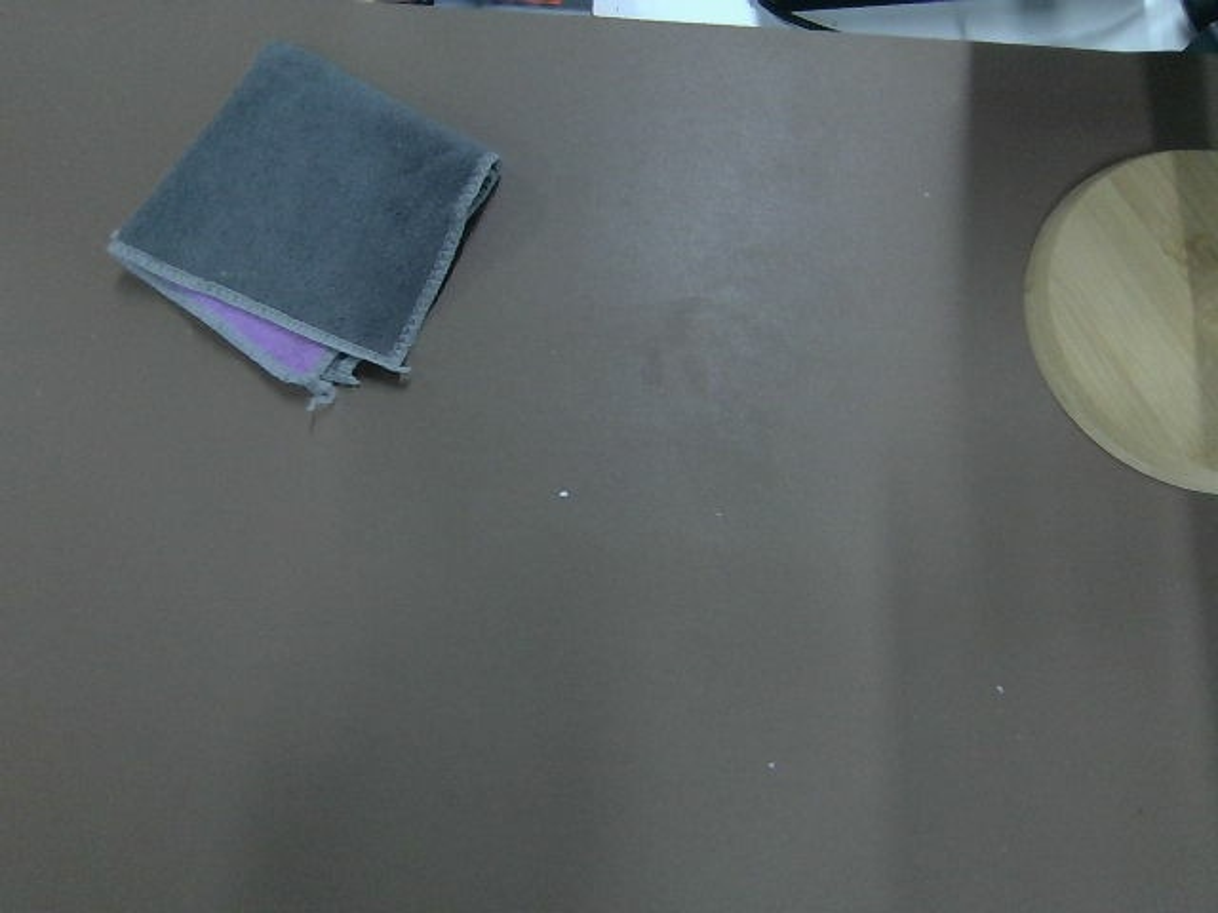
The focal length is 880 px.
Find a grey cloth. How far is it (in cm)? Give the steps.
Position in the image: (314, 213)
Edges: (185, 155), (436, 292)
Size in the image = √((436 − 185)² + (292 − 155)²) = 286 px
Physical size ≈ 12.3 cm
Distance from the camera = focal length × physical size / size in the image = 880 × 12.3 / 286 = 37.8 cm
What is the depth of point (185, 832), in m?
0.322
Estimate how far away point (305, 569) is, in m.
0.345
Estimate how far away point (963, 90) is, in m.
0.397
